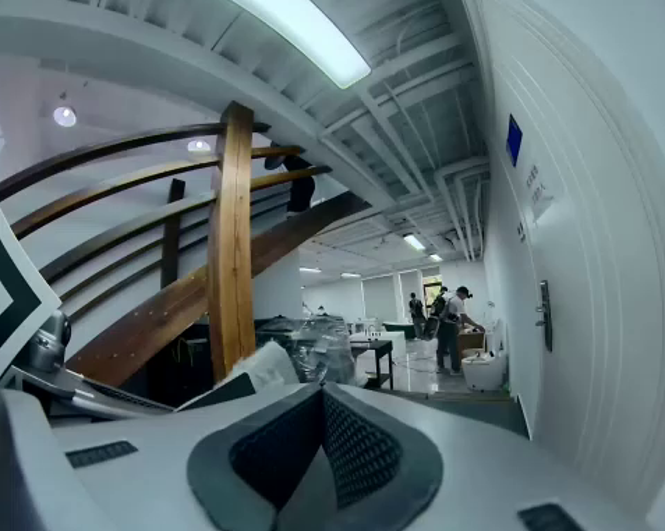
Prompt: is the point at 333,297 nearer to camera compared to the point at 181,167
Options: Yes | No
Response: No

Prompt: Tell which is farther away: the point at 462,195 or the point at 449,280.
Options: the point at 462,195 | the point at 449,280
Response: the point at 449,280

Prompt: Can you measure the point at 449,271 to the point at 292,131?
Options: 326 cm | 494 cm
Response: 494 cm

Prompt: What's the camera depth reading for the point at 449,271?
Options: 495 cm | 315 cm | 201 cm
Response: 495 cm

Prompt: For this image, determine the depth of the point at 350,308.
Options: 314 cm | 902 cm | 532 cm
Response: 532 cm

